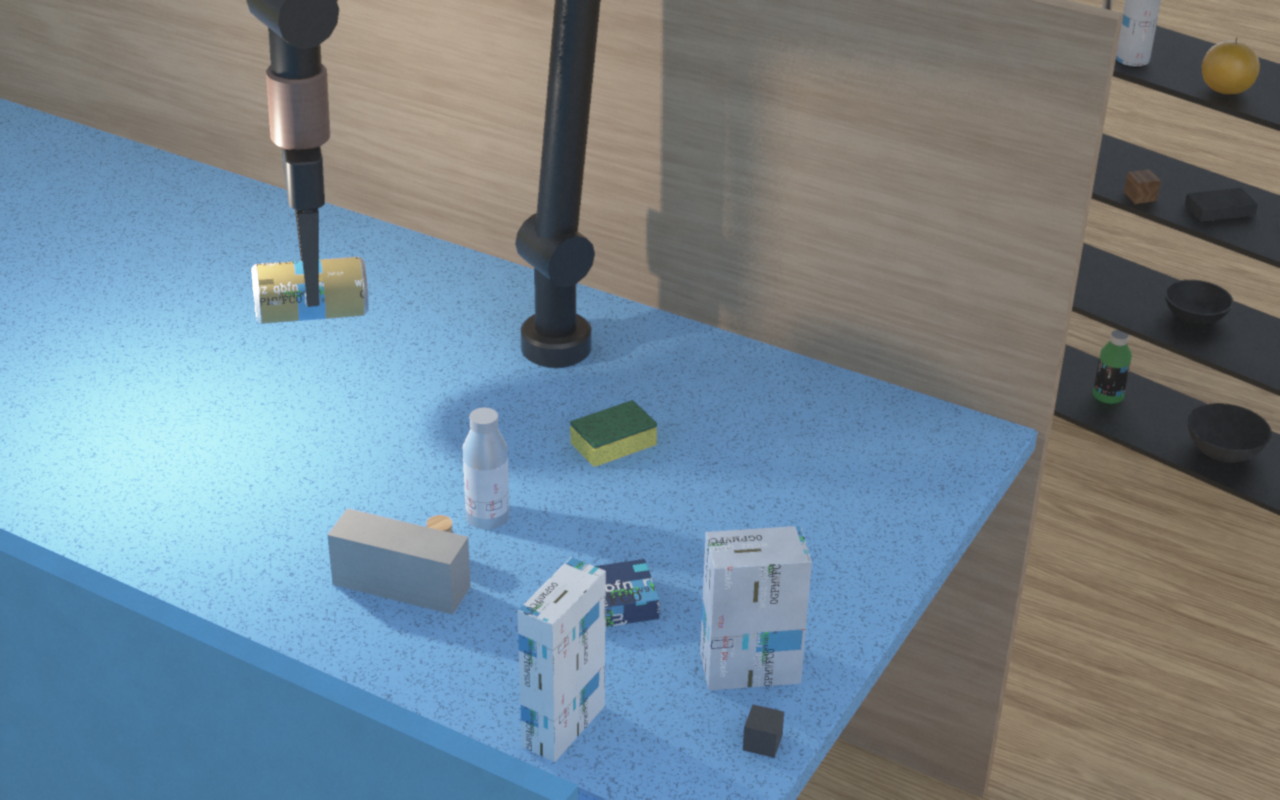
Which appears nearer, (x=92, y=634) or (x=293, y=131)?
(x=92, y=634)

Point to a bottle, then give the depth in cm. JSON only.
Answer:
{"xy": [485, 472], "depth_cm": 201.5}

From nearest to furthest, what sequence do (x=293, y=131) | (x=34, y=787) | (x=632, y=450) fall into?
1. (x=34, y=787)
2. (x=293, y=131)
3. (x=632, y=450)

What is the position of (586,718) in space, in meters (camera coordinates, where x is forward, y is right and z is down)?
(1.809, -0.052, 0.307)

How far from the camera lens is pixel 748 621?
1.81 m

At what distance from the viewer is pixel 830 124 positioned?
85.04 inches

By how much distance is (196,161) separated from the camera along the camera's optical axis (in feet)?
9.00

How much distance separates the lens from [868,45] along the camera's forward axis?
2.08 metres

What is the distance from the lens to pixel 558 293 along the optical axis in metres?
2.27

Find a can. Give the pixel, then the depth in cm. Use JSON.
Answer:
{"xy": [290, 291], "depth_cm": 204.5}

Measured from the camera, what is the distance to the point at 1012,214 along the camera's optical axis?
2.10 meters

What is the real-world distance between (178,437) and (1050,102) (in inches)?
41.63

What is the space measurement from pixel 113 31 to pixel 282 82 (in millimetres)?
903

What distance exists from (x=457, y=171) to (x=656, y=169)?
314mm

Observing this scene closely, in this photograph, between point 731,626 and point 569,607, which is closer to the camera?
point 569,607

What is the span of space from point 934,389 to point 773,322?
0.723 feet

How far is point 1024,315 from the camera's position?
2156 mm

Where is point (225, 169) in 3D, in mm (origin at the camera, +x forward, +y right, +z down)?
(2722, -601, -334)

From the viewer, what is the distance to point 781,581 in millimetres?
1788
